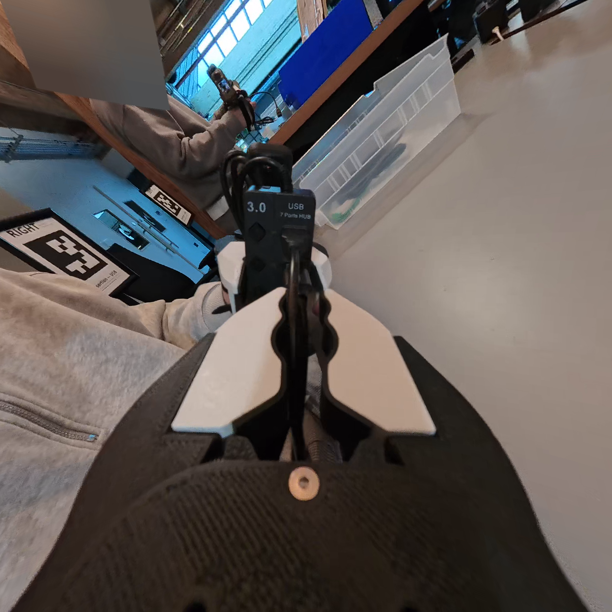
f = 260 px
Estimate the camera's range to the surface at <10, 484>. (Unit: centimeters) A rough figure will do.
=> About 17 cm.
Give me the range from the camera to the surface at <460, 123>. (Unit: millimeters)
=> About 390 mm.
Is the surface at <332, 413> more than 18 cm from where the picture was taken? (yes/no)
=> No.
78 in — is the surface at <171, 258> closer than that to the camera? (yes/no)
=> No.
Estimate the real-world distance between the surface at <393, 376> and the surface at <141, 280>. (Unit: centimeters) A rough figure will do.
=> About 146 cm.
